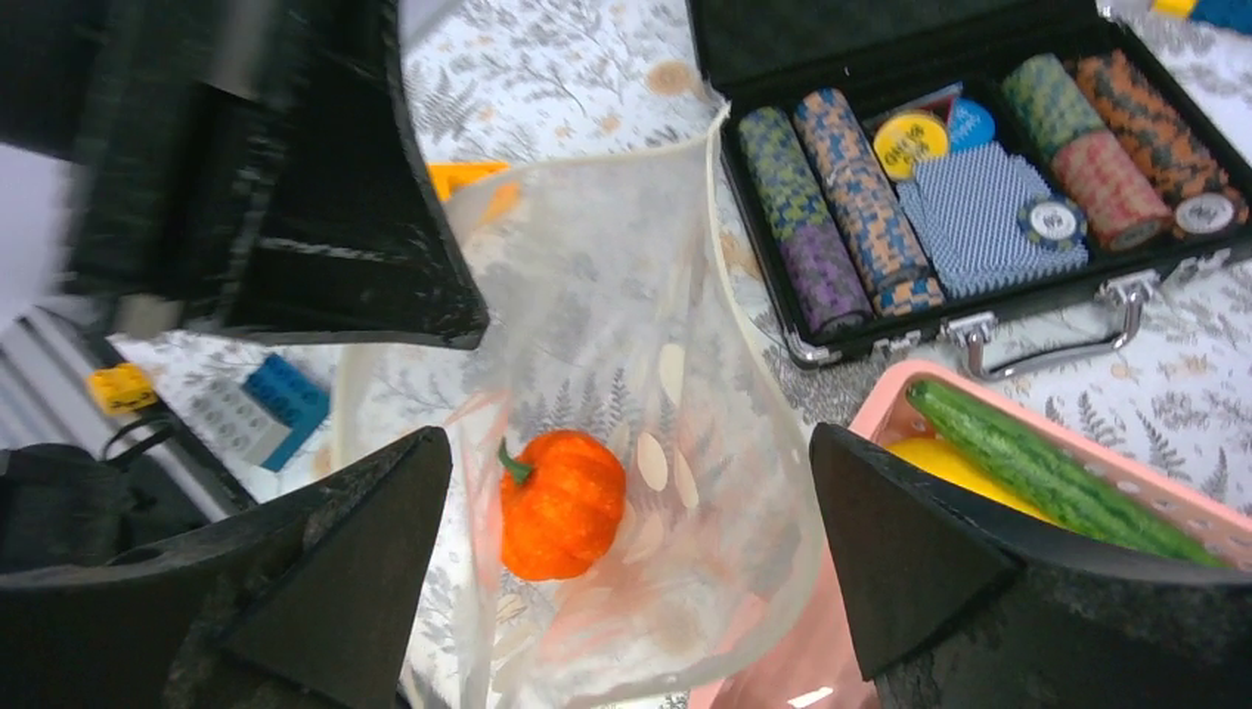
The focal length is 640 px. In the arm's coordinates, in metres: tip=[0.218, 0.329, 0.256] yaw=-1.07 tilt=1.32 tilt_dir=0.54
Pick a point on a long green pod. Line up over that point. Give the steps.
Long green pod: pixel (1041, 466)
Going straight down, the gripper lands at: (707, 575)
Gap right in the image ≈ 0.162 m
Gap up in the image ≈ 0.033 m
Image right, in the arm's axes = (cos(yaw), sin(yaw)) = (cos(-1.07), sin(-1.07)) = (0.480, -0.877)
Image up, in the arm's axes = (-sin(yaw), cos(yaw)) = (0.877, 0.480)
Move = gap right × image right + gap up × image up = 0.162 × (0.480, -0.877) + 0.033 × (0.877, 0.480) = (0.107, -0.126) m
Goal = tip + move = (0.218, 0.329) + (0.107, -0.126) = (0.325, 0.203) m
Distance to move = √(0.107² + (-0.126)²) = 0.165 m
Lined up already (within 0.02 m)? 0.165 ≥ 0.02, so no
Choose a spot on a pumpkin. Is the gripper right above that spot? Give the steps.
Pumpkin: pixel (558, 502)
Going straight down, the gripper lands at: (707, 575)
Gap right in the image ≈ -0.071 m
Gap up in the image ≈ 0.029 m
Image right, in the arm's axes = (cos(yaw), sin(yaw)) = (cos(-1.07), sin(-1.07)) = (0.480, -0.877)
Image up, in the arm's axes = (-sin(yaw), cos(yaw)) = (0.877, 0.480)
Move = gap right × image right + gap up × image up = -0.071 × (0.480, -0.877) + 0.029 × (0.877, 0.480) = (-0.009, 0.076) m
Goal = tip + move = (0.218, 0.329) + (-0.009, 0.076) = (0.209, 0.405) m
Distance to move = √((-0.009)² + 0.076²) = 0.077 m
Lined up (within 0.02 m)? 0.077 ≥ 0.02, so no
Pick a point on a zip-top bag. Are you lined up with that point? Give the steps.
Zip-top bag: pixel (620, 340)
Going straight down, the gripper lands at: (707, 575)
Gap right in the image ≈ -0.051 m
Gap up in the image ≈ 0.159 m
Image right, in the arm's axes = (cos(yaw), sin(yaw)) = (cos(-1.07), sin(-1.07)) = (0.480, -0.877)
Image up, in the arm's axes = (-sin(yaw), cos(yaw)) = (0.877, 0.480)
Move = gap right × image right + gap up × image up = -0.051 × (0.480, -0.877) + 0.159 × (0.877, 0.480) = (0.115, 0.121) m
Goal = tip + move = (0.218, 0.329) + (0.115, 0.121) = (0.333, 0.450) m
Distance to move = √(0.115² + 0.121²) = 0.167 m
Lined up (within 0.02 m)? 0.167 ≥ 0.02, so no
